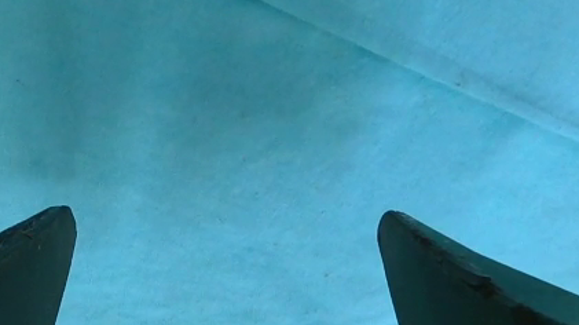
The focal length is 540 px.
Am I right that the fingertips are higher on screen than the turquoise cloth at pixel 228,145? no
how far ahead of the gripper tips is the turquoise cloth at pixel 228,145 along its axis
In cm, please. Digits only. 3.0
